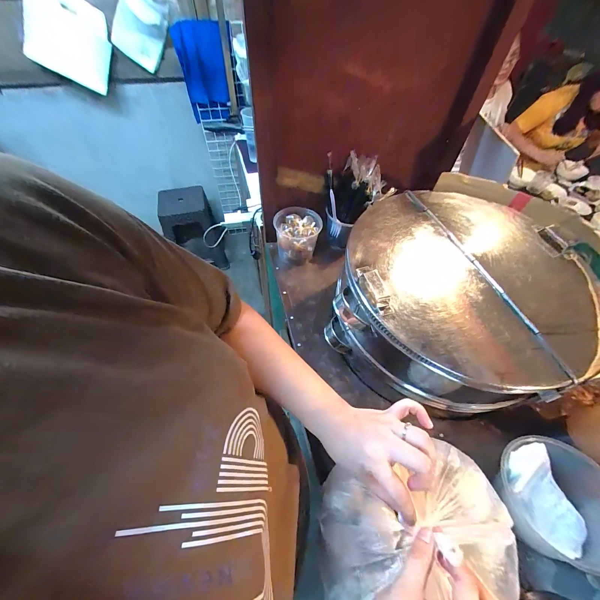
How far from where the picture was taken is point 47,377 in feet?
0.446

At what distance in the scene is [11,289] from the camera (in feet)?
0.437

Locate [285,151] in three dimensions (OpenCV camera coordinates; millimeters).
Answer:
(-46, -482, 881)

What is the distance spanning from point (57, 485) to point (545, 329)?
0.554 metres

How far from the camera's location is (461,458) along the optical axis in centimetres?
33.8

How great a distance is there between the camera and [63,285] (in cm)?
15.0

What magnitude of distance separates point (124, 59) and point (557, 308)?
2.071m

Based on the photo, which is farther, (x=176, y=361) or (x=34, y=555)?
(x=176, y=361)

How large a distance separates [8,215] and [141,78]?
6.291 ft

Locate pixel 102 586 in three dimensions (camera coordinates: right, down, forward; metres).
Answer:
(-0.093, 0.135, 0.128)

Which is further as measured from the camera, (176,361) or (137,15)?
(137,15)

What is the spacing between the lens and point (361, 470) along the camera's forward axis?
0.931 feet

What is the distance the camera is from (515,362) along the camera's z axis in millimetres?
349

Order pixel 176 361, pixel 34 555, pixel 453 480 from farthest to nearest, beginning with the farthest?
pixel 453 480, pixel 176 361, pixel 34 555

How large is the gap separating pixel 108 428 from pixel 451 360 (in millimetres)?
359

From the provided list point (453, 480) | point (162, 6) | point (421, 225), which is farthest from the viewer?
point (162, 6)

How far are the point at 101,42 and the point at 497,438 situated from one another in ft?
6.582

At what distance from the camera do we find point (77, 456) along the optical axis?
0.139 metres

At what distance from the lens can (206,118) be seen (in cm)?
162.5

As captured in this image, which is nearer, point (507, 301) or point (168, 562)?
point (168, 562)

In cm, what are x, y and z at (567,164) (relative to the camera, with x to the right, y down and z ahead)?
(163.4, -82.7, 165.8)

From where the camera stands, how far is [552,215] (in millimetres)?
503

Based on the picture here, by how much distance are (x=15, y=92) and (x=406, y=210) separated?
84.84 inches
